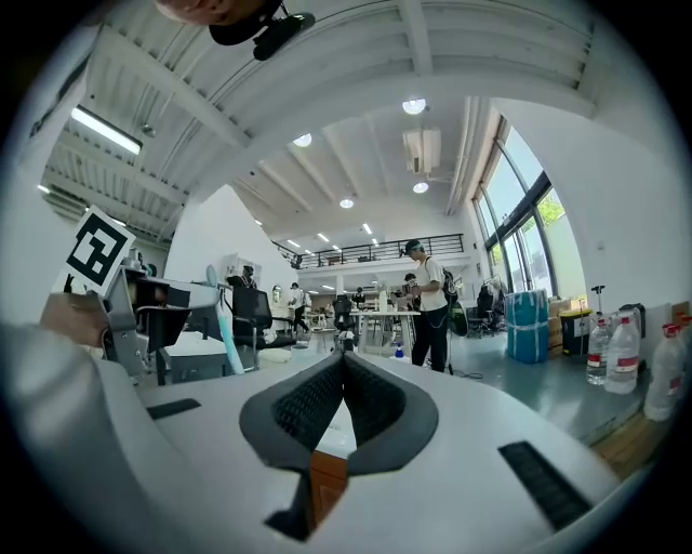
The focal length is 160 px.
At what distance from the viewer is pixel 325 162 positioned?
16.988 ft

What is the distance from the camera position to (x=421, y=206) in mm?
5880

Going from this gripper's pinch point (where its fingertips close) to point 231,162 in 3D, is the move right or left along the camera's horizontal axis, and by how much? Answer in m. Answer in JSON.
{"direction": "left", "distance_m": 1.352}

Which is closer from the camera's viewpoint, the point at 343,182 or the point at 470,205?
the point at 470,205

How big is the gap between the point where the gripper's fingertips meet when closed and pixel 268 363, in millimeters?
1245

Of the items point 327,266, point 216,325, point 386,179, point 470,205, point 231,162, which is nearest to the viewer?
point 231,162

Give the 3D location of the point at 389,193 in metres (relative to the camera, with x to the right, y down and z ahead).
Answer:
(1.759, -3.295, 6.193)

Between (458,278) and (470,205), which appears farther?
(458,278)

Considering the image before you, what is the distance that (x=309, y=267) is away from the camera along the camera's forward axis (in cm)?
739.9

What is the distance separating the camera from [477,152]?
9.287 ft

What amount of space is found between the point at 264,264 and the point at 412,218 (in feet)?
18.03

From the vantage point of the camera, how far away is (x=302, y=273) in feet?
24.32

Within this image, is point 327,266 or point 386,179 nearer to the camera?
point 386,179

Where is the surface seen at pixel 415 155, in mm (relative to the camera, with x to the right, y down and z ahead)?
(1831, -3144, 3595)

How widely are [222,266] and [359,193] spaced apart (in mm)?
5626

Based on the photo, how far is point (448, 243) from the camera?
17.913ft

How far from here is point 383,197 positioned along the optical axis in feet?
20.98

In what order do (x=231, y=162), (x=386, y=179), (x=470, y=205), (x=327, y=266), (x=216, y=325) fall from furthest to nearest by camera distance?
(x=327, y=266), (x=386, y=179), (x=470, y=205), (x=216, y=325), (x=231, y=162)

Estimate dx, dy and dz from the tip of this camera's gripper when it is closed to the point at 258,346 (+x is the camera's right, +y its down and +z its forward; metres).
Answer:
(-0.742, 0.574, 1.114)

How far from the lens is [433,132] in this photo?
10.131ft

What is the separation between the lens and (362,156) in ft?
15.72

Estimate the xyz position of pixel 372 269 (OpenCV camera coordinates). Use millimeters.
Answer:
(991, -128, 6268)

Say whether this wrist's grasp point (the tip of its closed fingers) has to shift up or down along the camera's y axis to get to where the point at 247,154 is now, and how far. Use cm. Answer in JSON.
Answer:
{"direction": "up", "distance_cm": 136.5}

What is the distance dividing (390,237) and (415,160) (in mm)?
3033

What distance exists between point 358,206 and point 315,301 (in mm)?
4934

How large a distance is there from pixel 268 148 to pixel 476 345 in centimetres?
436.2

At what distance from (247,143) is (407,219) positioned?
230.14 inches
